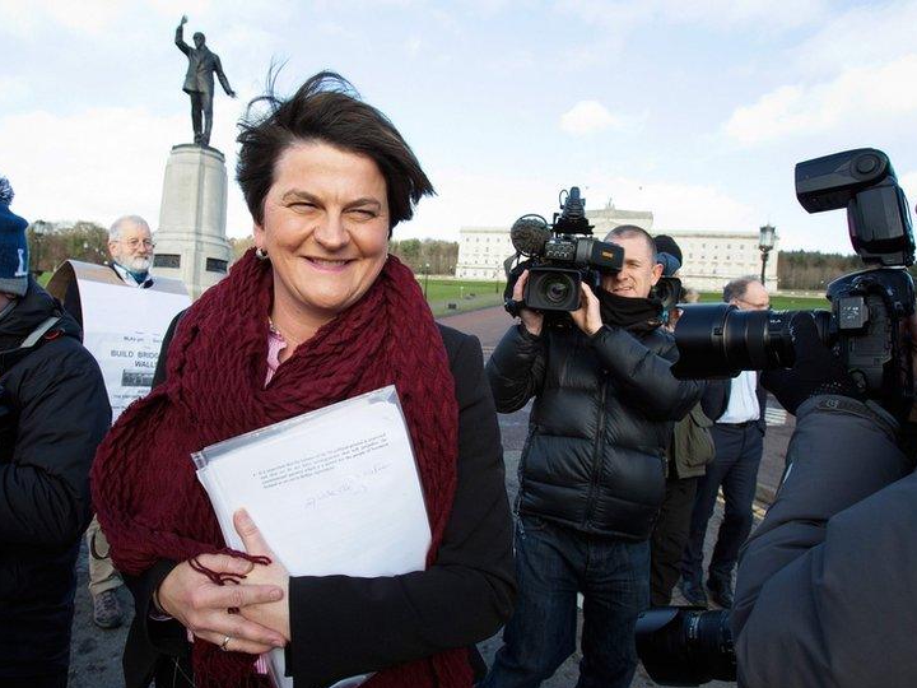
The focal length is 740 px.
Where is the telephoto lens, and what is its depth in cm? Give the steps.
Position in the image: (736, 339)
Opposite edges: (676, 345), (831, 329)
Size in pixels = sqrt((831 - 676)^2 + (345 - 329)^2) = 156 px
Actual size: about 21.2 cm
Distance = focal length * actual size / size in pixels = 740 * 21.2 / 156 = 100.6 cm
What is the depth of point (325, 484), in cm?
83.9
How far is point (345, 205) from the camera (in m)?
0.922
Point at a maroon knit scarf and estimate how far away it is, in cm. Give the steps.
Position in the image: (241, 404)
Opposite edges: (195, 672), (401, 263)
Size in pixels = sqrt((401 - 195)^2 + (672 - 263)^2) = 458 px
Actual size: about 56.3 cm
Distance = focal length * actual size / size in pixels = 740 * 56.3 / 458 = 91.0 cm
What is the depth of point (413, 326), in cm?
94.3
